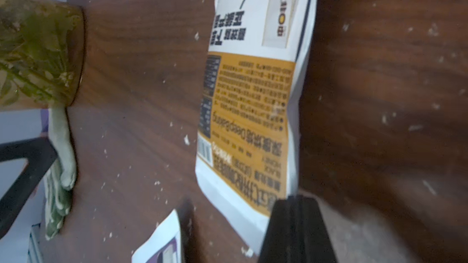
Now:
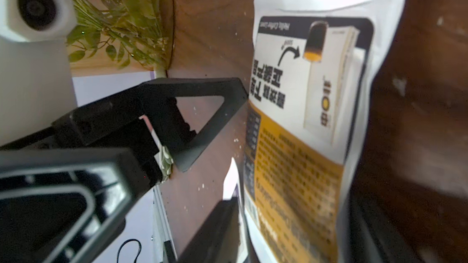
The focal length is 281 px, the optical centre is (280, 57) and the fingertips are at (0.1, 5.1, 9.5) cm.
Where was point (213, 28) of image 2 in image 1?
[137, 72]
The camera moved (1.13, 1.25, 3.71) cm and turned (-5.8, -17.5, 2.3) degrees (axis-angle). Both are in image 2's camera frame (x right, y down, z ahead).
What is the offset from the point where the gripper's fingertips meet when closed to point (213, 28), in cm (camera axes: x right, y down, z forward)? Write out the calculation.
In image 1: (137, 72)
Lens distortion: small
With the camera's turn undone = (137, 72) rotated by (5.8, 17.5, -2.3) degrees = (233, 47)
Shift in x = 233 - 213 = 20 px
Pixels from centre = 233 - 280 = -47 px
Depth = (focal length * move right - pixels from centre * move ahead) / shift = (281 * 1.13 - (-47) * 3.71) / 20 = (317.53 - (-174.37)) / 20 = 491.9 / 20 = 24.6 cm
Right of the camera ~ -5.8 cm
Down from the camera ~ -2.4 cm
Offset = (right, down, depth) - fingertips = (-5.8, -2.4, 24.6) - (0.1, 5.1, 9.5) = (-5.9, -7.5, 15.1) cm
Between the fingers? no
